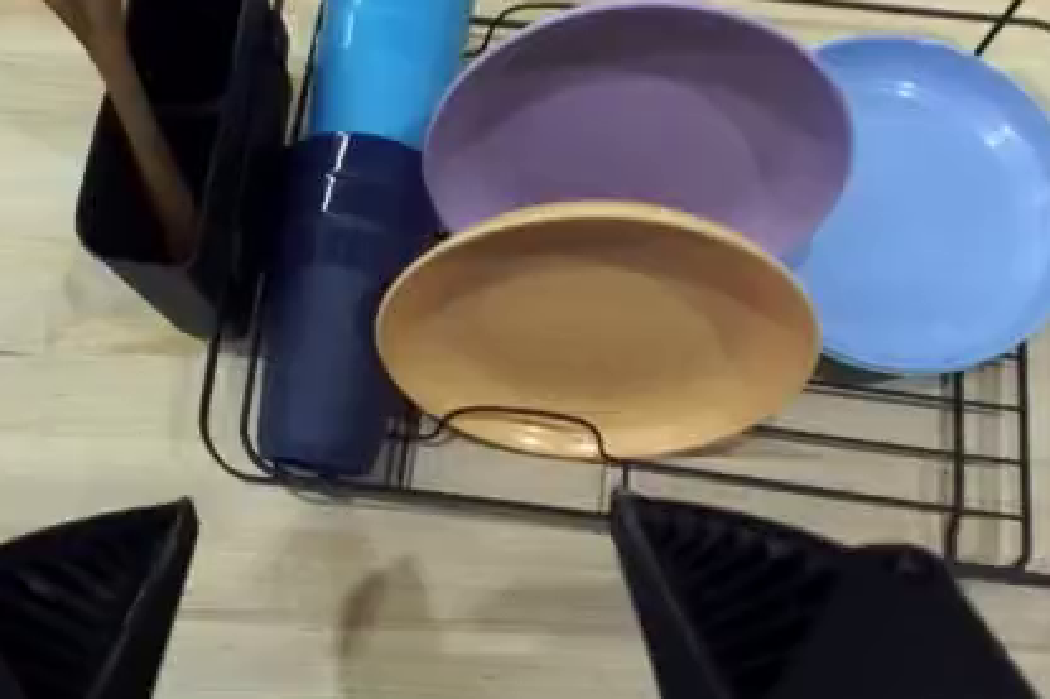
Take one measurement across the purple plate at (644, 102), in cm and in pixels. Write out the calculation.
Physical span: about 16.0 cm
Edge pixels: (443, 106), (849, 137)
Span in the image = sqrt((849 - 443)^2 + (137 - 106)^2) = 407 px
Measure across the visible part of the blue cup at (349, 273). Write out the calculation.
Physical span: about 15.0 cm
Edge pixels: (317, 472), (371, 138)
Span in the image = sqrt((371 - 317)^2 + (472 - 138)^2) = 338 px
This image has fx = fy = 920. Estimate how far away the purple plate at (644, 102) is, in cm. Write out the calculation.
Depth = focal length * physical span / span in the image = 920 * 16.0 / 407 = 36.2 cm
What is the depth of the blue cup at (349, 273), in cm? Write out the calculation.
Depth = focal length * physical span / span in the image = 920 * 15.0 / 338 = 40.8 cm
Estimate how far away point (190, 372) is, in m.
0.487
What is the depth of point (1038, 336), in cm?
47.6
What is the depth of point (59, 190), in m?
0.514
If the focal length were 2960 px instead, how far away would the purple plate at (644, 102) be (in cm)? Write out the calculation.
Depth = focal length * physical span / span in the image = 2960 * 16.0 / 407 = 116.4 cm
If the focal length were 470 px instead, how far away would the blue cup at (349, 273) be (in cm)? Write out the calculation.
Depth = focal length * physical span / span in the image = 470 * 15.0 / 338 = 20.9 cm
